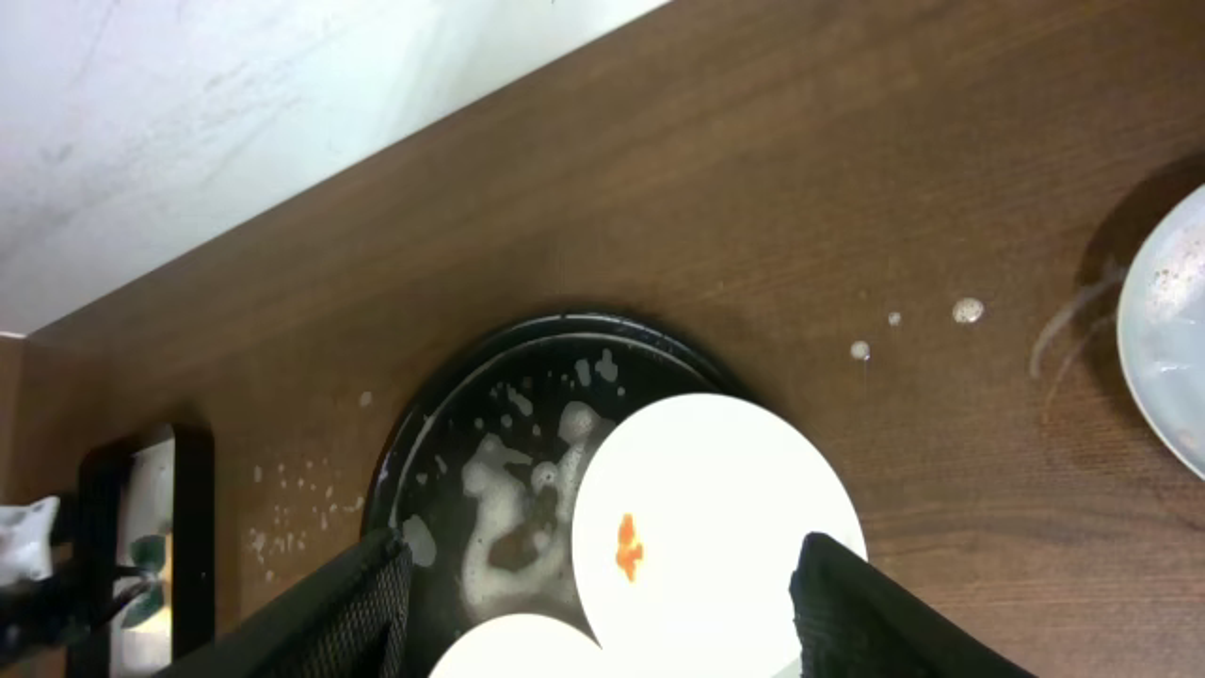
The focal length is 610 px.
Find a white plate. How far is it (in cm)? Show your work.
Pixel: (722, 481)
Edge pixels: (573, 532), (861, 538)
Span in pixels = √((861 − 573)² + (538 − 532)²) = 288 px
Actual span ≈ 17.9 cm
Depth = focal length × actual span / span in pixels = 610 × 17.9 / 288 = 37.9 cm
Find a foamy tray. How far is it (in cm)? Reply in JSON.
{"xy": [509, 420], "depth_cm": 46.9}
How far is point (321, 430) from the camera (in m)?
0.572
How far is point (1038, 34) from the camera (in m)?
0.353
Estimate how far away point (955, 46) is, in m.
0.373
